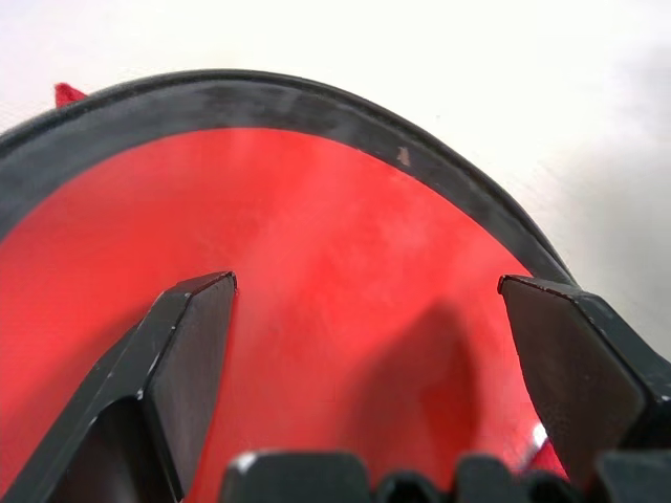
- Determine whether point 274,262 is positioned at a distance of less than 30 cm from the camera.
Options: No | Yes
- Yes
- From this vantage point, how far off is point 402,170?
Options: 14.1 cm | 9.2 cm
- 14.1 cm
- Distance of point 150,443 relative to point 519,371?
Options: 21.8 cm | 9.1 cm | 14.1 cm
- 9.1 cm
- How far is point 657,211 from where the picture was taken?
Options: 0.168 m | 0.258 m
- 0.168 m
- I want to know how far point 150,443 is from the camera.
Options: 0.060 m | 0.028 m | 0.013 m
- 0.060 m
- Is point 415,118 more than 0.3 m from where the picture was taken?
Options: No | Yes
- No
